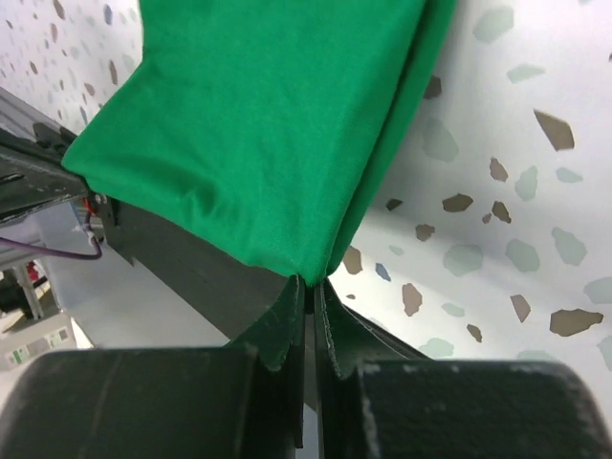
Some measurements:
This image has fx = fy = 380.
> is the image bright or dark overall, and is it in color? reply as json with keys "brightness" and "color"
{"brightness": "bright", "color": true}
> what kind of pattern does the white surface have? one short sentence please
it has a terrazzo-like pattern of scattered brown and grey-green chips.
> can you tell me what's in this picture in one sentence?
a dark gripper is pinching a piece of green fabric over a white speckled surface, with another dark gripper at the left also by the cloth and some clutter in the background.
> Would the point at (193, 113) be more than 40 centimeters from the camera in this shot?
No.
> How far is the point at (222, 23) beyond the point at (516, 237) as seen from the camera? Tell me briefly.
5.2 centimeters more distance.
